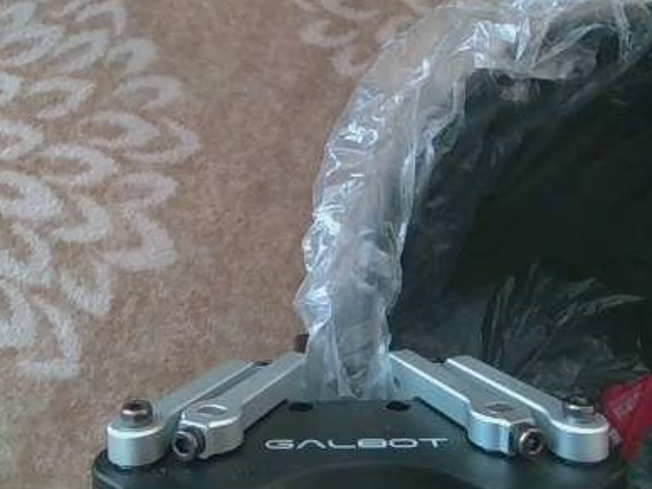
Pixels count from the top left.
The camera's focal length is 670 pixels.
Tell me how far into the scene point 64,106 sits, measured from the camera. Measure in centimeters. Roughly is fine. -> 52cm.
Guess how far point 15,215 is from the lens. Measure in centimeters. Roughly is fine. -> 48cm.
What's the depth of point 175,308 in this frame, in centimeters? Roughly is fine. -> 47cm.
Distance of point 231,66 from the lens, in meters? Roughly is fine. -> 0.58m.
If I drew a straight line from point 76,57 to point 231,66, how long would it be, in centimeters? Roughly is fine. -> 13cm.
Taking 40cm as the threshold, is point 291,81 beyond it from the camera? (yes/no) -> Yes.
